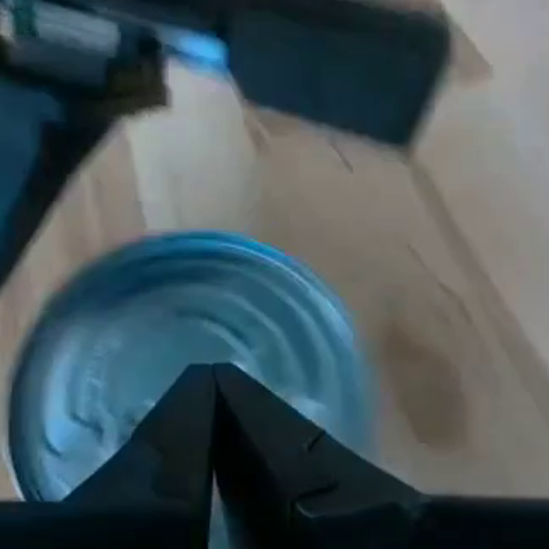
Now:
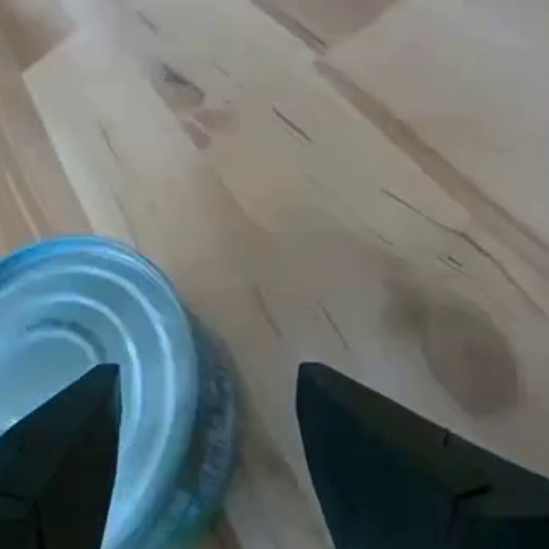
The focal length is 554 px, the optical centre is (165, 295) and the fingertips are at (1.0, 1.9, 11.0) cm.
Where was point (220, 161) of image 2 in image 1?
[271, 163]
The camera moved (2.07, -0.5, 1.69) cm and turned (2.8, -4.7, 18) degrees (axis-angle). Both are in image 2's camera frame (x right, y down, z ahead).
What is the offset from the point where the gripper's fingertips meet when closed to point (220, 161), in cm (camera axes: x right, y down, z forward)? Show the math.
In image 1: (271, 163)
Lens distortion: small
Without the rotation = (271, 163) rotated by (-2.8, 4.7, -18) degrees = (274, 156)
Disparity in x = 274 - 220 = 54 px
Pixels from centre = 274 - 165 = 109 px
Depth = (focal length * move right - pixels from centre * move ahead) / disparity = (554 * 2.07 - 109 * 1.69) / 54 = (1146.78 - 184.21) / 54 = 962.57 / 54 = 17.8 cm
Right of the camera = (x - centre x) * depth / focal length = (220 - 165) * 17.8 / 554 = 1.8 cm
Down from the camera = (y - centre y) * depth / focal length = (161 - 295) * 17.8 / 554 = -4.3 cm
Offset = (right, down, depth) - fingertips = (1.8, -4.3, 17.8) - (1.0, 1.9, 11.0) = (0.8, -6.2, 6.8) cm
Between the fingers? no
